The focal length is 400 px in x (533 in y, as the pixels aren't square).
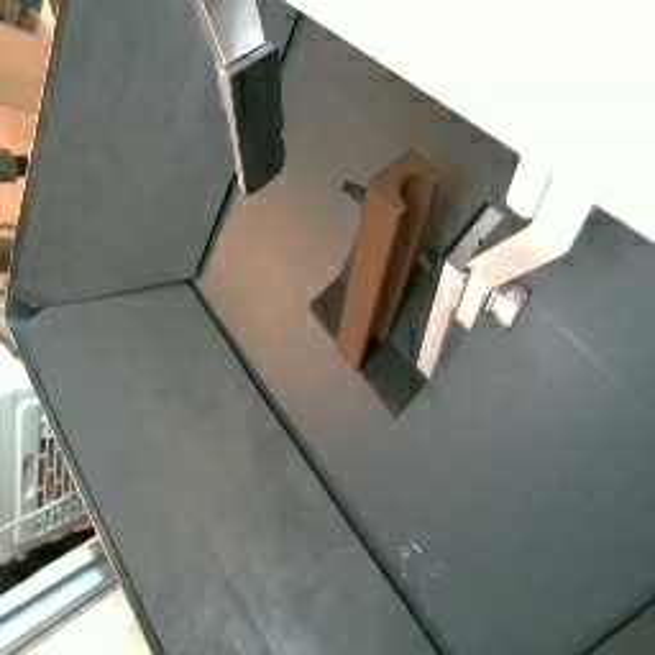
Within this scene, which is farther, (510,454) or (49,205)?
(49,205)

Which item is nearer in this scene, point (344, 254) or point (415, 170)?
point (415, 170)

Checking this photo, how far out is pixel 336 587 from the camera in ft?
1.334

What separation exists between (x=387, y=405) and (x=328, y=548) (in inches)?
5.64

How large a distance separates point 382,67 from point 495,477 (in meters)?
0.304

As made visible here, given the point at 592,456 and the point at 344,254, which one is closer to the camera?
the point at 592,456

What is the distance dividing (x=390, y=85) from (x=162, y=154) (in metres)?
0.267

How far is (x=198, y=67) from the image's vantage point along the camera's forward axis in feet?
1.413

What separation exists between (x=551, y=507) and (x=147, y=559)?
393 millimetres

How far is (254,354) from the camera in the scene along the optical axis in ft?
1.620

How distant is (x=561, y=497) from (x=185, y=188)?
459 mm

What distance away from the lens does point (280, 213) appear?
457 mm

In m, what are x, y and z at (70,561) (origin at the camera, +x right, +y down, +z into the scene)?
(-0.284, 0.200, 0.449)

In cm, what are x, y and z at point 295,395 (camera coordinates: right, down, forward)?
(-2.9, 5.9, 46.5)

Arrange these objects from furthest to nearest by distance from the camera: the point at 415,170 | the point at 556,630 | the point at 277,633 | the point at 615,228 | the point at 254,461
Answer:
1. the point at 254,461
2. the point at 277,633
3. the point at 556,630
4. the point at 615,228
5. the point at 415,170

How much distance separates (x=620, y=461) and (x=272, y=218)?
370 mm

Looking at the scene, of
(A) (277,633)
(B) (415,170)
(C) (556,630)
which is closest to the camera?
(B) (415,170)

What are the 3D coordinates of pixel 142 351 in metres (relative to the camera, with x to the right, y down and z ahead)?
(-0.226, 0.023, 0.505)

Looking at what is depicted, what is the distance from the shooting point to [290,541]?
0.423 m

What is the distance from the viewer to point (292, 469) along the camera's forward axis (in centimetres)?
44.9

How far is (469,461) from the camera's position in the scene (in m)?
0.366

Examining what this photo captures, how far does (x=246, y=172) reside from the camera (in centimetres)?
15.7

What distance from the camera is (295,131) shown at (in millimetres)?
437
